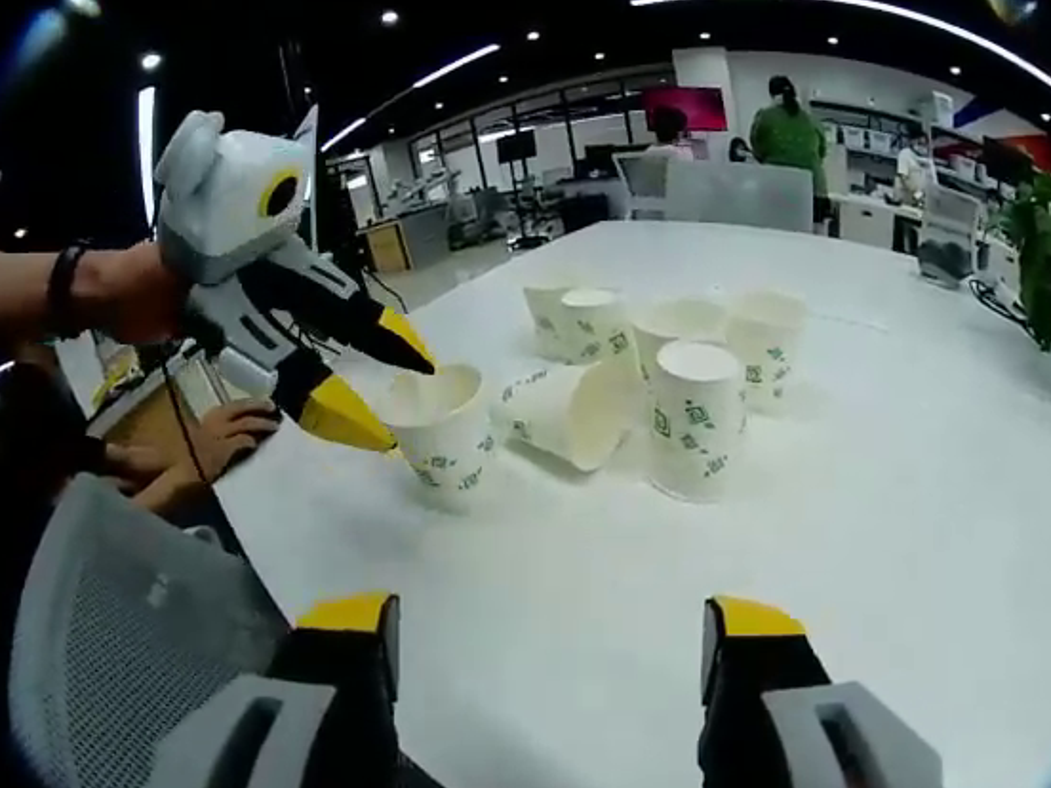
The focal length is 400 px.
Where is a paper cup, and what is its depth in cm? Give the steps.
Pixel: (570, 412)
Edge pixels: (548, 450), (583, 368)
Size in the image = sqrt((583 - 548)^2 + (450 - 368)^2) = 89 px
Real size ≈ 5.9 cm
Distance from the camera = focal length * real size / size in the image = 400 * 5.9 / 89 = 26.5 cm
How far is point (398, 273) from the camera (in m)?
4.22
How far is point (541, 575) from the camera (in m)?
0.21
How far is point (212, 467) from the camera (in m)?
0.34
